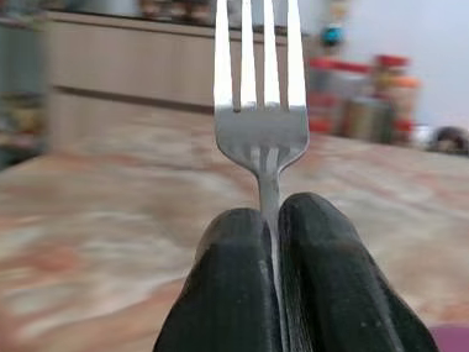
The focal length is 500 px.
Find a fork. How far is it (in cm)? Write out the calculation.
Position in the image: (262, 137)
Edge pixels: (217, 141), (308, 136)
Apparent span = √((308 - 217)² + (141 - 136)²) = 91 px
Physical span ≈ 2.3 cm
Distance = focal length × physical span / apparent span = 500 × 2.3 / 91 = 12.6 cm
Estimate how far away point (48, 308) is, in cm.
34.2
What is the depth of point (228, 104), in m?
0.135
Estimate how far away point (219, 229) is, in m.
0.087
